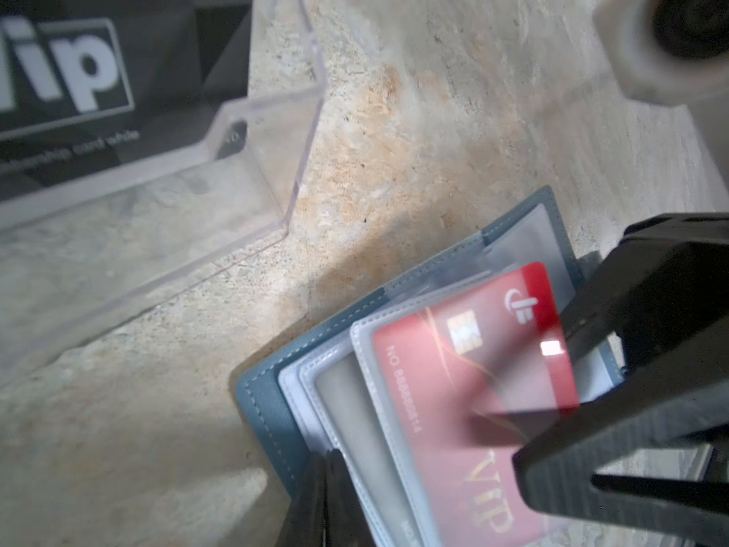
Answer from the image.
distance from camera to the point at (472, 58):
7.3 inches.
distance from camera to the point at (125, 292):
2.8 inches.
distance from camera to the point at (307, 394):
3.5 inches.
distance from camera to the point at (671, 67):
3.6 inches.
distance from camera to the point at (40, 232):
2.4 inches.
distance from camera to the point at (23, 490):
2.2 inches.
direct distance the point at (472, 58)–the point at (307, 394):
7.5 inches.
